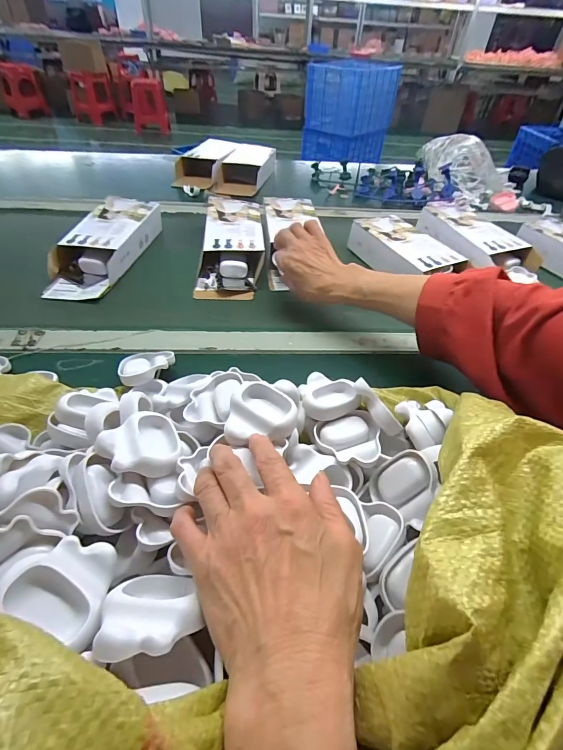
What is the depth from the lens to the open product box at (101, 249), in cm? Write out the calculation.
Edges: (143, 201), (52, 300)
Physical size across the line of sight ≈ 22.6 cm
Size in the image = √((143 − 52)² + (300 − 201)²) = 134 px
Focal length ≈ 360 px
Distance from the camera = focal length × physical size ÷ size in the image = 360 × 22.6 ÷ 134 = 60.7 cm
